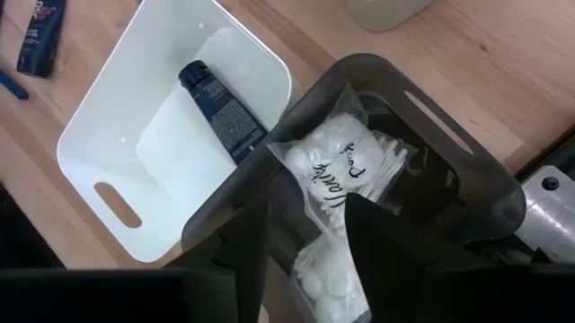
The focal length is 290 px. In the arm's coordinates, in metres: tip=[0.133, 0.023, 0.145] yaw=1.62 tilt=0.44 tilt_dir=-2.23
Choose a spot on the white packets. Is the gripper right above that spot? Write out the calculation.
White packets: at (346, 170)
Where the gripper would land: (346, 178)
Gap right in the image ≈ -0.001 m
Gap up in the image ≈ 0.005 m
Image right, in the arm's axes = (cos(yaw), sin(yaw)) = (cos(1.62), sin(1.62)) = (-0.049, 0.999)
Image up, in the arm's axes = (-sin(yaw), cos(yaw)) = (-0.999, -0.049)
Move = gap right × image right + gap up × image up = -0.001 × (-0.049, 0.999) + 0.005 × (-0.999, -0.049) = (-0.005, -0.001) m
Target = tip + move = (0.133, 0.023) + (-0.005, -0.001) = (0.128, 0.022) m
Distance to move = √((-0.005)² + (-0.001)²) = 0.005 m
Lined up (within 0.02 m)? 0.005 < 0.02, so yes
